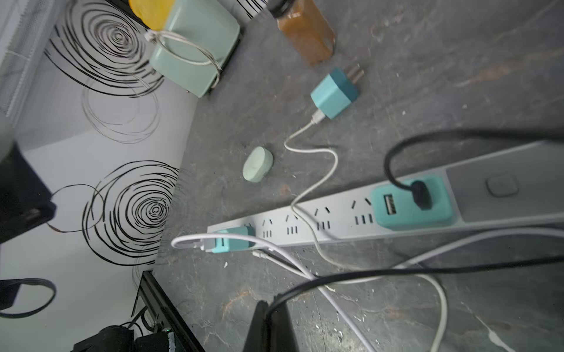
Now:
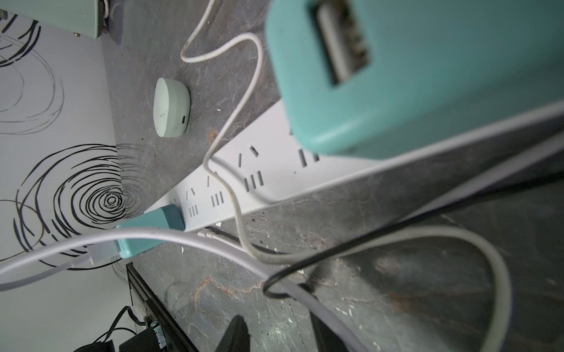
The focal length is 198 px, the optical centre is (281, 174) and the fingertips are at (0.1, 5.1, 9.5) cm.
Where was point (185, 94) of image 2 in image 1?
[271, 159]
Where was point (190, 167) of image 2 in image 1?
[257, 204]
